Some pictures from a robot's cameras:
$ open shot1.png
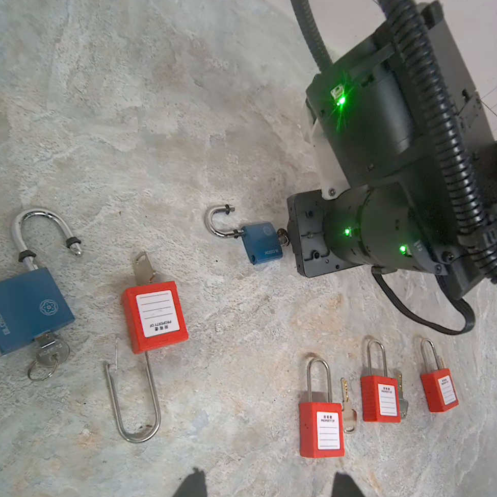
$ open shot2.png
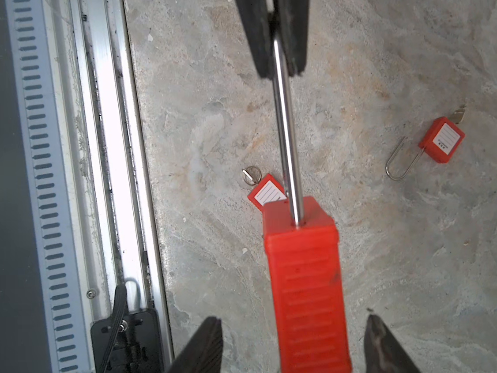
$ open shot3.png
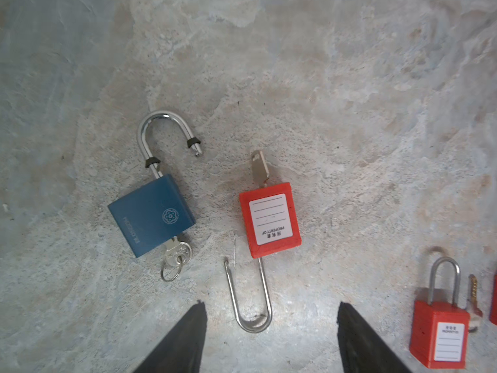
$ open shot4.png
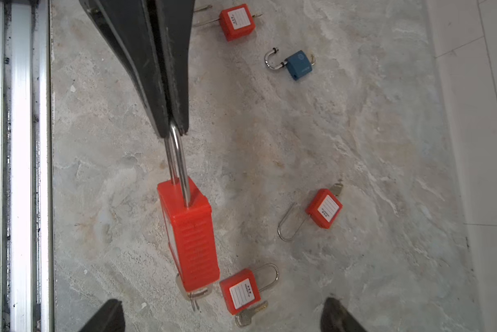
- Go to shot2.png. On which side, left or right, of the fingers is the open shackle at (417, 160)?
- Right
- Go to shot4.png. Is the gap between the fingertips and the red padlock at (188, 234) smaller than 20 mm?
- No
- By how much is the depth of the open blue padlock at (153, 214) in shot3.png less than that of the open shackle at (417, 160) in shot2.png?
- 260 mm
